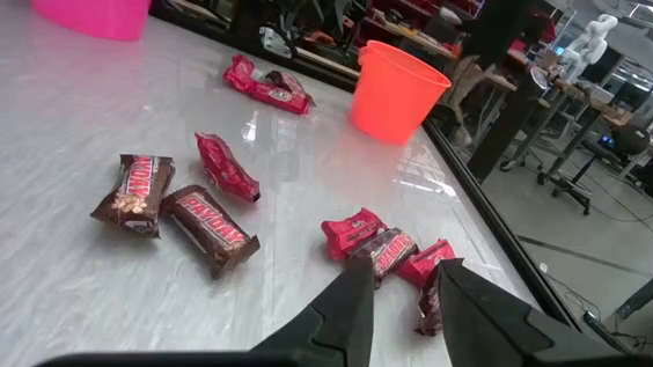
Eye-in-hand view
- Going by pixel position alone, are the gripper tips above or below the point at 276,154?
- below
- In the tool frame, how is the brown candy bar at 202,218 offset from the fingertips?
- left by 13.3 cm, down by 4.5 cm, forward by 15.5 cm
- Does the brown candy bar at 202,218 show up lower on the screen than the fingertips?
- no
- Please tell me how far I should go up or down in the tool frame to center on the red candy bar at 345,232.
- down by 7.9 cm
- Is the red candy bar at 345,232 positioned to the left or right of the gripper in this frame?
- left
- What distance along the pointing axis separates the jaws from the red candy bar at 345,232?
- 20.6 cm
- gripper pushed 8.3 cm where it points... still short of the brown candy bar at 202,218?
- yes
